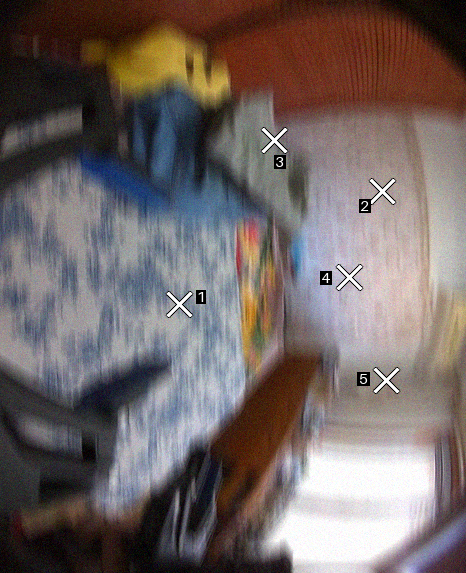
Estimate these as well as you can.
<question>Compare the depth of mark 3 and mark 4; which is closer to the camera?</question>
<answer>Mark 3.</answer>
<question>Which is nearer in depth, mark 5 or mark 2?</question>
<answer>Mark 2.</answer>
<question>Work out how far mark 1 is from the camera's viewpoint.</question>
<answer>34.6 cm.</answer>
